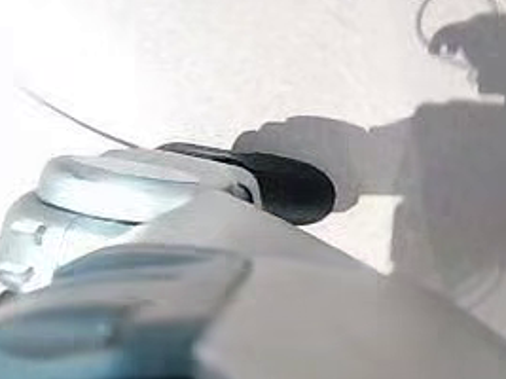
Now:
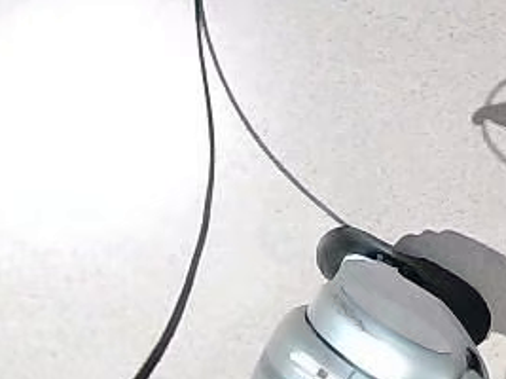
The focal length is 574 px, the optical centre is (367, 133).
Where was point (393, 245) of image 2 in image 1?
[226, 148]
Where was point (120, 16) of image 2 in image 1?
out of view
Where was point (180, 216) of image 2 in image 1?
out of view
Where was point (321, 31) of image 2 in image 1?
out of view
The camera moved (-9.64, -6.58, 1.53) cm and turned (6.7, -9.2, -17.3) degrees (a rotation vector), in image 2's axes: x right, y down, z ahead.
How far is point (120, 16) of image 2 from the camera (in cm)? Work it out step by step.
In image 1: out of view, so can't triangulate
Depth ≈ 62.4 cm
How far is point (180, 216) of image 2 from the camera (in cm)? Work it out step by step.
In image 1: out of view, so can't triangulate
Depth ≈ 61.1 cm
